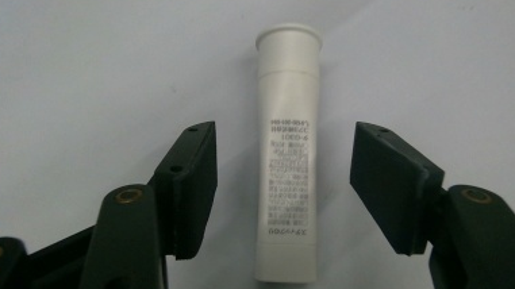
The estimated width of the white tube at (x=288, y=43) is 1.9 cm.
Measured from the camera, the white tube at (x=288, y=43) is 10.7 cm away.
